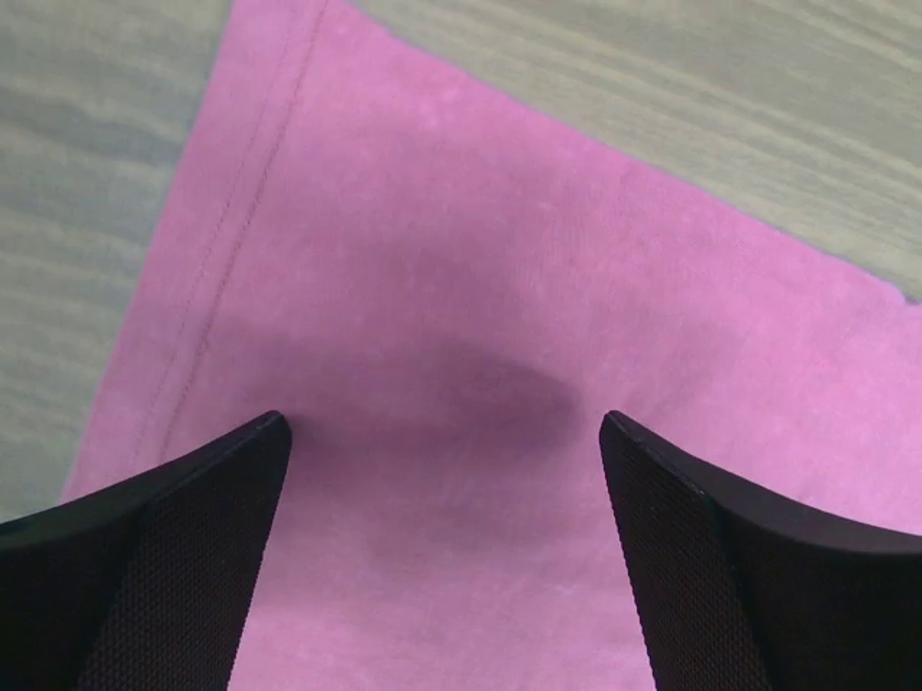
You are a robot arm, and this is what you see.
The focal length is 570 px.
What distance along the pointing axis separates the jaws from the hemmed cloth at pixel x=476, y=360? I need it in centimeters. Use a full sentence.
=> Projected onto the approach axis, the distance from the fingertips to the hemmed cloth at pixel x=476, y=360 comes to 1.6 centimeters.
